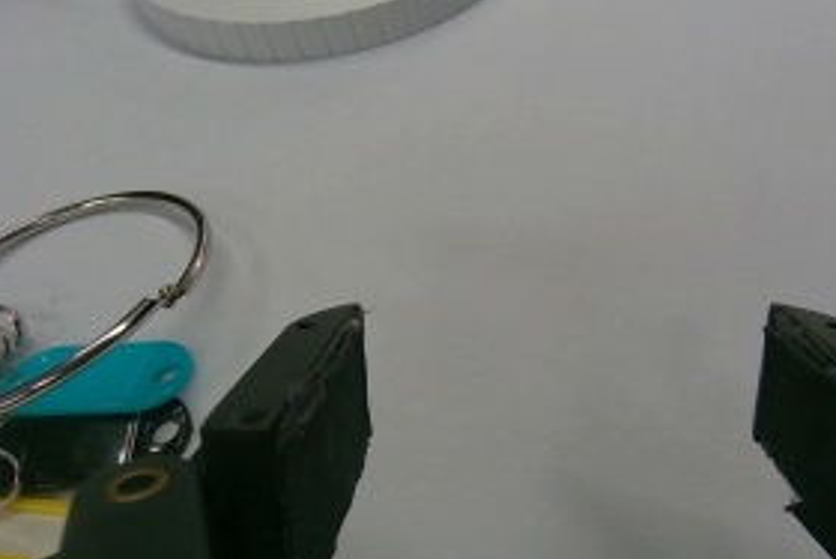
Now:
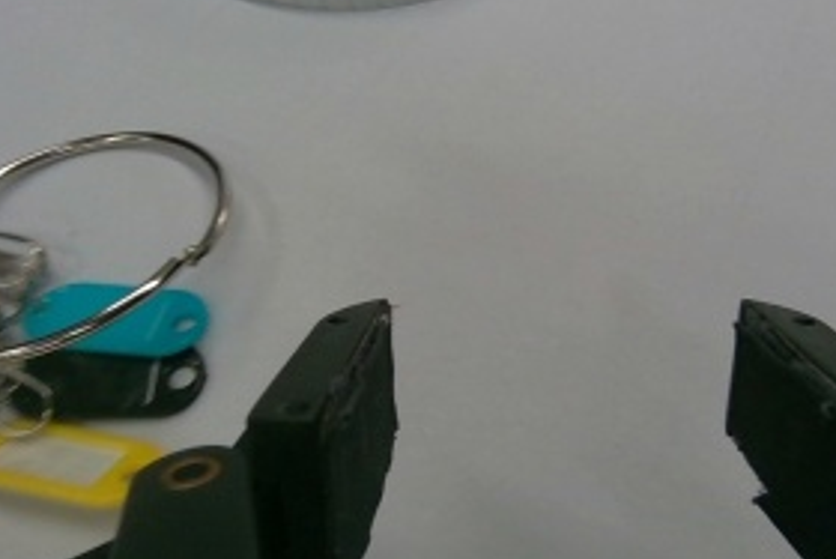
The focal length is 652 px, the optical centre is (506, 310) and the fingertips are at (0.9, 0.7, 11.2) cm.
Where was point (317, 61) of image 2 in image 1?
[298, 107]
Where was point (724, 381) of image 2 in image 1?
[751, 385]
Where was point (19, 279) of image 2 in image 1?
out of view
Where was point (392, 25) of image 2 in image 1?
[372, 65]
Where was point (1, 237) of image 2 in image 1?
out of view
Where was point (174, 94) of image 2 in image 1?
[155, 156]
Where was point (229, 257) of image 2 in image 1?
[213, 304]
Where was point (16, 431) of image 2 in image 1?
out of view
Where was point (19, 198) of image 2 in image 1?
out of view
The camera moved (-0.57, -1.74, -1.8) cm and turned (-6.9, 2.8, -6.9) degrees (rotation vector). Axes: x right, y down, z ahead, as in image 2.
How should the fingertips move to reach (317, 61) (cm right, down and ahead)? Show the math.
Match in image 1: (298, 107)
Lens distortion: small
Corrected for the turn = (298, 107) rotated by (6.9, -2.8, 6.9) degrees = (284, -15)
Disparity in y = -15 − 61 = -76 px
Pixels from centre = -15 − 310 = -325 px
Depth = (focal length × move down − pixels from centre × move ahead) / disparity = (652 × (-1.74) − (-325) × (-1.8)) / (-76) = (-1134.48 − 585) / (-76) = -1719.48 / (-76) = 22.6 cm
Right of the camera = (x − centre x) × depth / focal length = (317 − 506) × 22.6 / 652 = -6.6 cm
Down from the camera = (y − centre y) × depth / focal length = (61 − 310) × 22.6 / 652 = -8.6 cm
From the fingertips = (right, down, depth) − fingertips = (-6.6, -8.6, 22.6) − (0.9, 0.7, 11.2) = (-7.5, -9.3, 11.4) cm
Between the fingers? no
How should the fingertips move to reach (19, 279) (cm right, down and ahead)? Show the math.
Match in image 1: out of view, so can't triangulate
Depth by eye ≈ 17.6 cm
Right of the camera ≈ -13.3 cm
Down from the camera ≈ -0.8 cm
From the fingertips = (right, down, depth) − fingertips = (-13.3, -0.8, 17.6) − (0.9, 0.7, 11.2) = (-14.2, -1.5, 6.4) cm
Between the fingers? no
